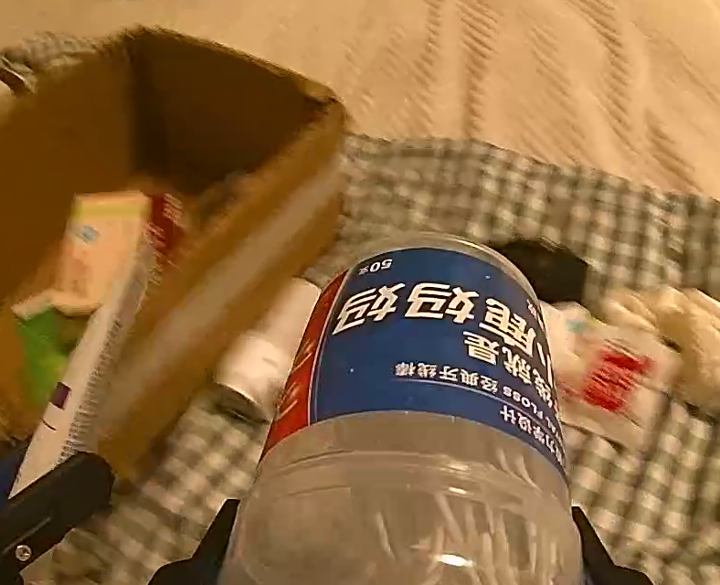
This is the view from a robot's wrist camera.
Question: Where in the image can you see a cream blanket? (Use None if it's out of view.)
Answer: x=633, y=64

Question: I'd like to know the distance between the small white bottle at x=268, y=347 and pixel x=628, y=360. (Use None if it's out of view.)
Answer: About 20.8 centimeters.

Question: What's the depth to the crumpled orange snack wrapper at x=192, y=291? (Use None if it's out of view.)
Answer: None

Question: depth of the cardboard box at x=222, y=110
(Use None if it's out of view.)
Answer: The camera is 40.9 centimeters from the cardboard box at x=222, y=110.

Question: Quick one: depth of the red-and-white packet? (Use None if it's out of view.)
Answer: The depth is 27.4 centimeters.

